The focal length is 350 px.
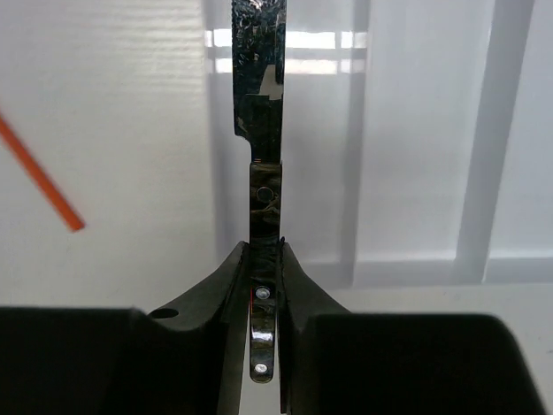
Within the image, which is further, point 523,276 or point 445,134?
point 523,276

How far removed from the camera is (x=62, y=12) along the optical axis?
186mm

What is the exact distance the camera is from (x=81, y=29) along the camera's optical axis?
0.188 m

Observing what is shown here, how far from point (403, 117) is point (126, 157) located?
0.169m

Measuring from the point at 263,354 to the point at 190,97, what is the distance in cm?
14.5

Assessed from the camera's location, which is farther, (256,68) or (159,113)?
(159,113)

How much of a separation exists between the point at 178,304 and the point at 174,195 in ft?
0.473

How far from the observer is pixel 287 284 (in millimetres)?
96

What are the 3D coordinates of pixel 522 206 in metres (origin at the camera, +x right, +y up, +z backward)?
(0.164, 0.001, -0.228)

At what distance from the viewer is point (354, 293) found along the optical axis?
0.243 m

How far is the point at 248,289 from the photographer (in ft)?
0.407

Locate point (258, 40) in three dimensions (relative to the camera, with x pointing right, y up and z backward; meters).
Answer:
(-0.005, 0.048, -0.099)

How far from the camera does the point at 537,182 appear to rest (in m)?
0.223

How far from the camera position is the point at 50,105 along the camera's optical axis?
199 mm

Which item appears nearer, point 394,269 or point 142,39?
point 142,39

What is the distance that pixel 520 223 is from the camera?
0.759 feet

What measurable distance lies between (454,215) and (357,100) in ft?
0.331

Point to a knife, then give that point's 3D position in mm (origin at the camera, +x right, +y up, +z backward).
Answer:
[265, 127], at (-3, 25, -109)
